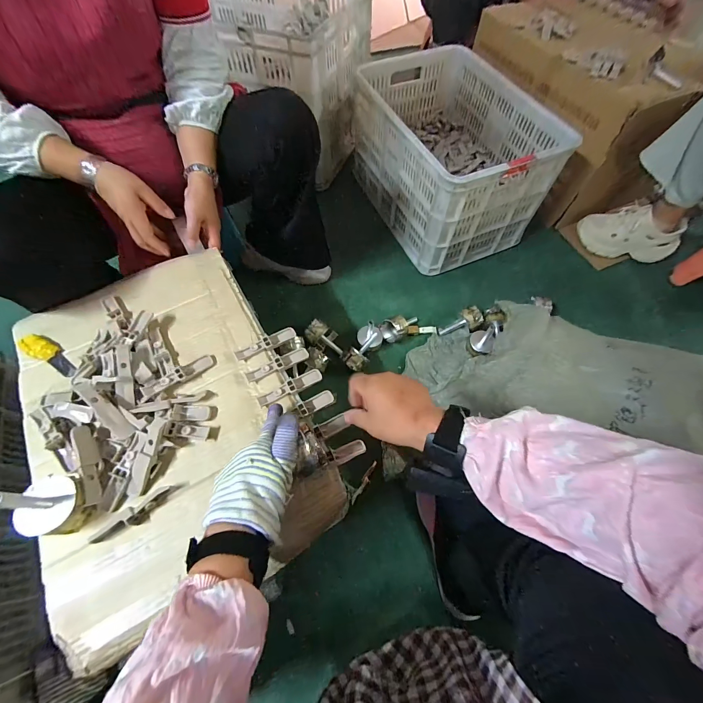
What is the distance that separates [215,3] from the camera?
1112mm

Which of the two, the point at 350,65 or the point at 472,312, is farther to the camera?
the point at 350,65

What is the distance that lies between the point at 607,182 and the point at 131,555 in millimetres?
1259

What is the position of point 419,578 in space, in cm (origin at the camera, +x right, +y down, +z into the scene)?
(12.8, 42.6, 61.4)

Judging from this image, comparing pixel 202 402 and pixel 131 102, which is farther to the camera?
pixel 131 102

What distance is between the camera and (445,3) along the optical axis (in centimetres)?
112.6

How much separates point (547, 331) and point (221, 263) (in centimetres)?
67.2

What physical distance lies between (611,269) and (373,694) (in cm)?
123.5

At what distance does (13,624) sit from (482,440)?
0.80 meters

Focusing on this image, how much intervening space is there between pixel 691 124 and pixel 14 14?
113.3 cm

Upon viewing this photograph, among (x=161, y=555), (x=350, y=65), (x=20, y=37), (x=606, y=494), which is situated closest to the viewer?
(x=606, y=494)

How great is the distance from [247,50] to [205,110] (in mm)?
399

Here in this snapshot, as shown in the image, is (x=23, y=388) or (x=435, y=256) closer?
(x=23, y=388)

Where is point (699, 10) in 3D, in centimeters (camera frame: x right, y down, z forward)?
(121.0, -118.5, 113.6)

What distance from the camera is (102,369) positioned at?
470 mm

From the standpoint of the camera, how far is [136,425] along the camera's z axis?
425mm

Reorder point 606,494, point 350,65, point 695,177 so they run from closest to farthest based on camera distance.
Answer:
1. point 606,494
2. point 695,177
3. point 350,65

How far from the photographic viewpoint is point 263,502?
32.3 cm

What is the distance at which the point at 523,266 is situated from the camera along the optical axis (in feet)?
3.36

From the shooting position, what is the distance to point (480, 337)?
2.616 ft

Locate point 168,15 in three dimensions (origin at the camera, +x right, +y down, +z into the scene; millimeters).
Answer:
(-294, -539, 525)

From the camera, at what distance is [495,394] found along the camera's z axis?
66.3 centimetres

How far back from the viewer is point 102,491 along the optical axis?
1.333 feet
